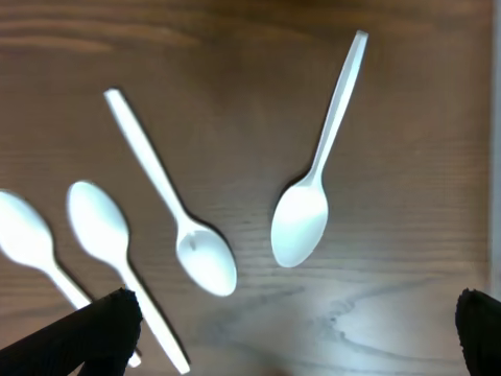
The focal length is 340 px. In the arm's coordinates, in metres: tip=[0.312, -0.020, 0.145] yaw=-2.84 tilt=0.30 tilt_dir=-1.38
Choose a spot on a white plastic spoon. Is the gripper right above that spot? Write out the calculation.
White plastic spoon: pixel (17, 226)
Where the gripper would land: (286, 202)
Gap right in the picture ≈ -0.201 m
Gap up in the picture ≈ -0.020 m
Picture right, in the arm's axes = (cos(yaw), sin(yaw)) = (cos(-2.84), sin(-2.84)) = (-0.955, -0.297)
Picture up, in the arm's axes = (-sin(yaw), cos(yaw)) = (0.297, -0.955)
Move = gap right · picture right + gap up · picture up = -0.201 · (-0.955, -0.297) + (-0.020) · (0.297, -0.955) = (0.186, 0.079) m
Target = tip + move = (0.312, -0.020) + (0.186, 0.079) = (0.498, 0.059) m
Distance to move = √(0.186² + 0.079²) = 0.202 m
Lined up (within 0.02 m)? 0.202 ≥ 0.02, so no
